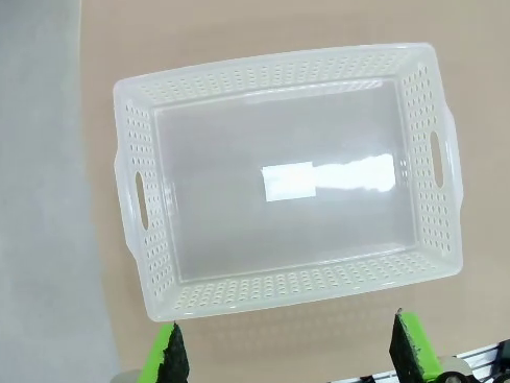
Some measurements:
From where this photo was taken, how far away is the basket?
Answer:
The distance from the camera to the basket is 30.7 cm.
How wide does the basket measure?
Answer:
The physical width of the basket comes out to 21.4 cm.
